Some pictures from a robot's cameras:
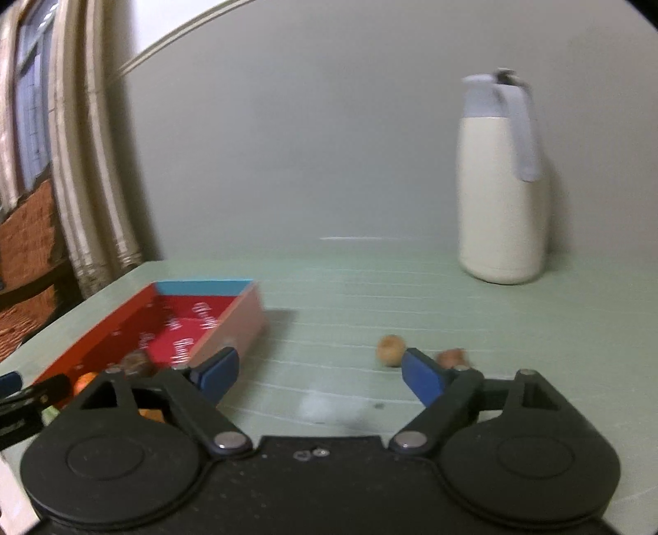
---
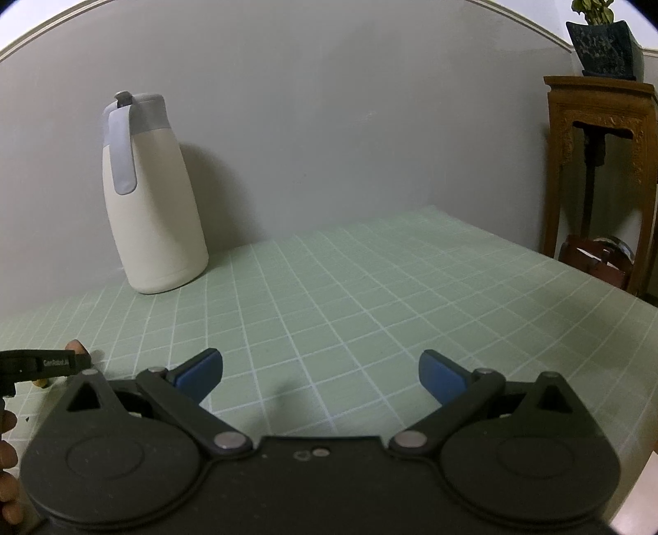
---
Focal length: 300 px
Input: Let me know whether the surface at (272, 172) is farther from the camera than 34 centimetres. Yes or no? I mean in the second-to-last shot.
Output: yes
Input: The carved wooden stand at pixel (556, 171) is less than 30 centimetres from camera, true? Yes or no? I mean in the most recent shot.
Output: no
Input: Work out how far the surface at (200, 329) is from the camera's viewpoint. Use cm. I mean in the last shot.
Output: about 28.6 centimetres
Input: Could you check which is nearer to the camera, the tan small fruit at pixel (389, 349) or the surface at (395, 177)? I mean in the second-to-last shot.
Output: the tan small fruit at pixel (389, 349)
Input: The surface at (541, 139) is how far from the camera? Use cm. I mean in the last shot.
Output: about 64.2 centimetres
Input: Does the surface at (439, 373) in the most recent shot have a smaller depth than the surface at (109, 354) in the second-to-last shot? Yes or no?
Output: yes
